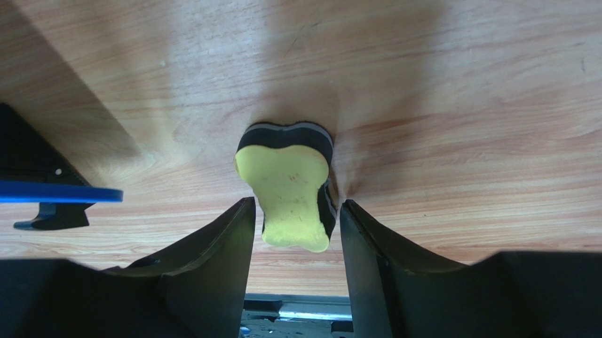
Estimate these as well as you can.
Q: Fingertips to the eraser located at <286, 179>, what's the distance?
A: About 0.032 m
